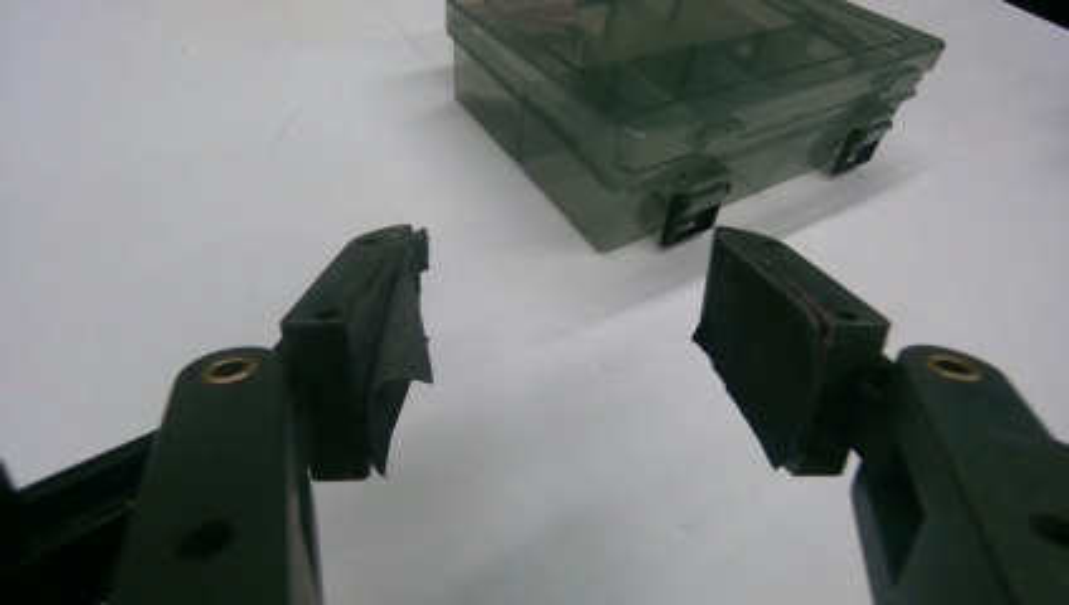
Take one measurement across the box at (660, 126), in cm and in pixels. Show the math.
Real span ≈ 19.1 cm
Endpoints: (485, 126), (888, 126)
Apparent span = 888 − 485 = 403 px
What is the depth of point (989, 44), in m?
0.423
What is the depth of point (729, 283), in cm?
10.2
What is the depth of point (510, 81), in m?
0.220
